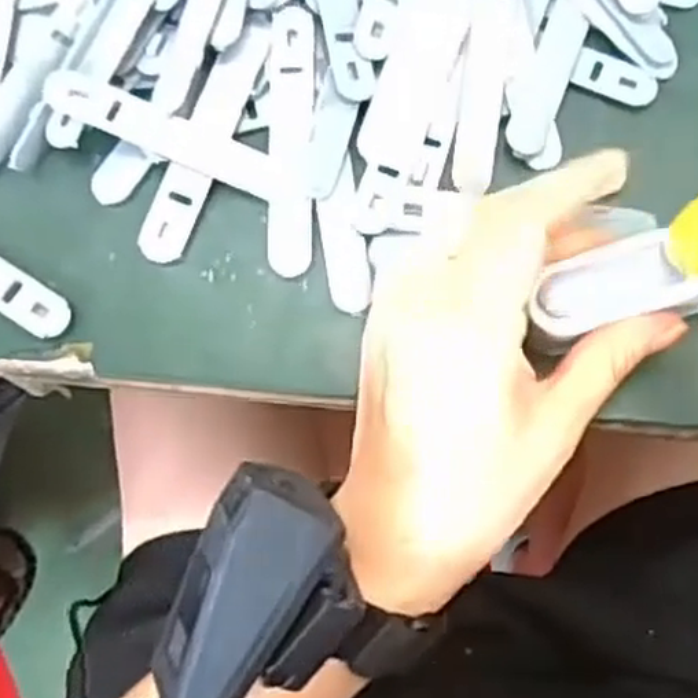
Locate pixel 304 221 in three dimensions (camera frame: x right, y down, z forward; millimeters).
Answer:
(-15, -45, 340)

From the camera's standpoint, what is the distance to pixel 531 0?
34.3 centimetres

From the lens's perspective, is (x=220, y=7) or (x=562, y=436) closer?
(x=562, y=436)

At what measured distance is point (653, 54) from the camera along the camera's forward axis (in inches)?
13.35

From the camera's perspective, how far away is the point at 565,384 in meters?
0.28

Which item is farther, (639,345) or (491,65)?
(491,65)

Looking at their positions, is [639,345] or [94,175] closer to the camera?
[639,345]

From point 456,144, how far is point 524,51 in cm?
4.4

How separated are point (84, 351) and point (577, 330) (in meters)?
0.17

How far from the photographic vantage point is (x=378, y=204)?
1.094ft

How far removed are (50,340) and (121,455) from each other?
10.35 inches

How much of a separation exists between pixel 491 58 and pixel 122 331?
0.16m

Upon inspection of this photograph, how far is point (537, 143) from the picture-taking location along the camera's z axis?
1.100 ft

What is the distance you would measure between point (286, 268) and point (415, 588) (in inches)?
4.73

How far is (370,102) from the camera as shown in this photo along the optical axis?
13.49 inches

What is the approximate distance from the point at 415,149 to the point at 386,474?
121mm

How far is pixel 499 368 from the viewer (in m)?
0.26

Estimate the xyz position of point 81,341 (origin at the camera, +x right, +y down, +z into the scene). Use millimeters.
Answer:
(-91, -3, 346)

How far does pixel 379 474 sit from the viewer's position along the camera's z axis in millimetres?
289

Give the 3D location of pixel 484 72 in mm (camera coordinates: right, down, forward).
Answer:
(49, -100, 338)

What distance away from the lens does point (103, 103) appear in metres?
0.34
